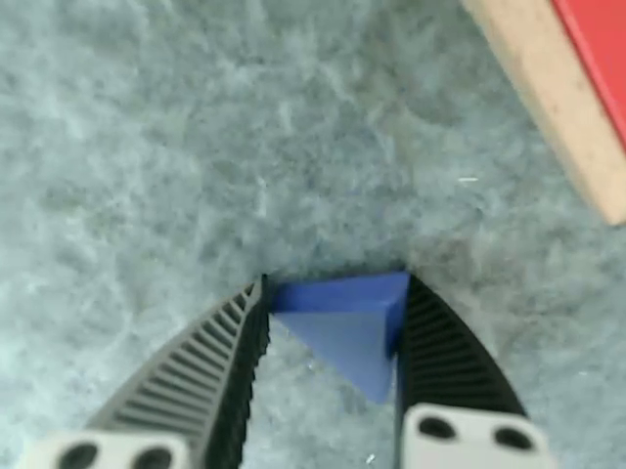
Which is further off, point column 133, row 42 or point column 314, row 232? point column 314, row 232
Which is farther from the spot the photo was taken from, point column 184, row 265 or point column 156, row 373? point column 184, row 265
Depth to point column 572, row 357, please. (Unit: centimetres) 13.1 cm
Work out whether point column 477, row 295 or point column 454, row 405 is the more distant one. point column 477, row 295
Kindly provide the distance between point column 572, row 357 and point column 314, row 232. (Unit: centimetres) 8.8 cm
